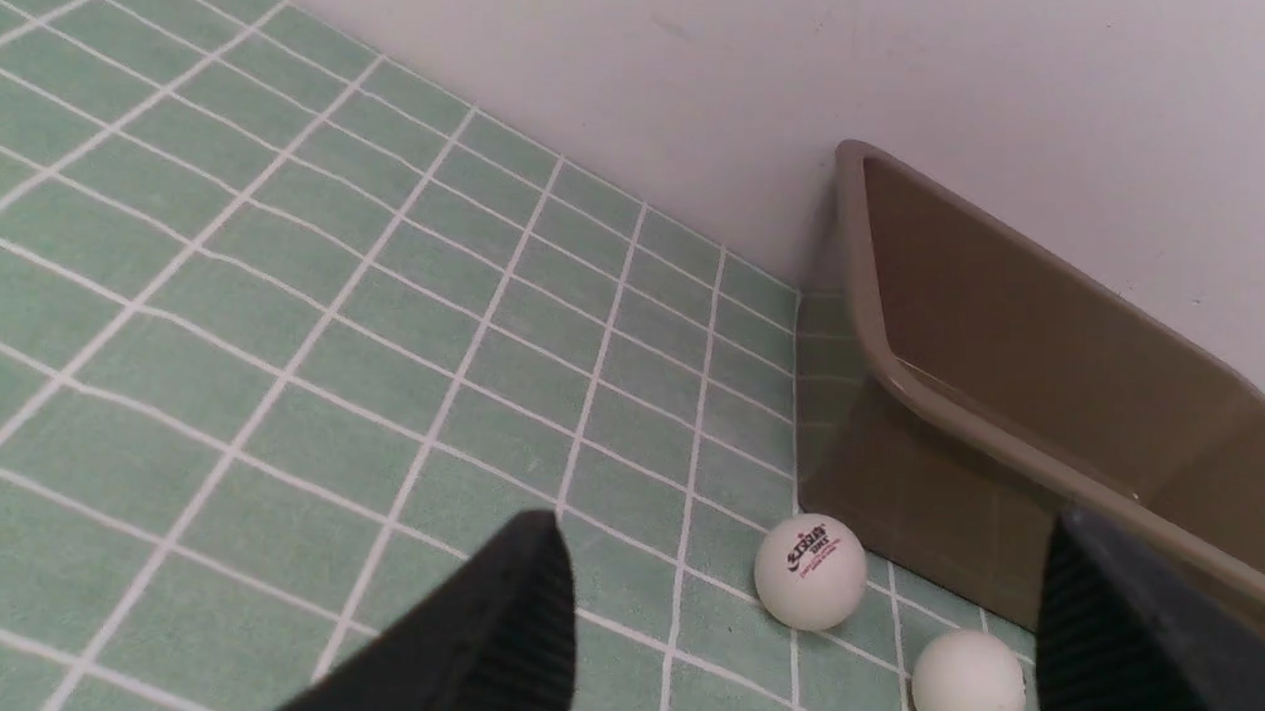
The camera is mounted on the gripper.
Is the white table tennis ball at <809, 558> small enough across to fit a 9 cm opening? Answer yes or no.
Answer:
yes
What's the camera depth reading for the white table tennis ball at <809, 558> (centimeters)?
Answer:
approximately 38 cm
